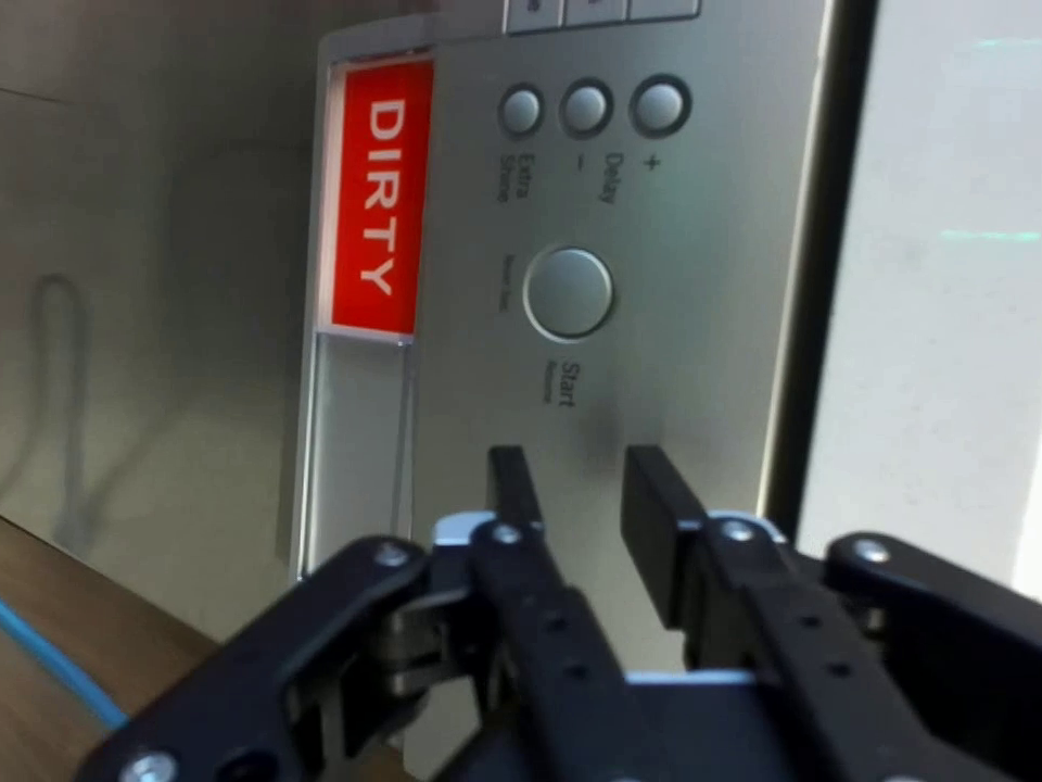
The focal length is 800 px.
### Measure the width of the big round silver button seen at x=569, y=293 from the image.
2.3 cm

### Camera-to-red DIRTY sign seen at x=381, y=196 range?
23.1 cm

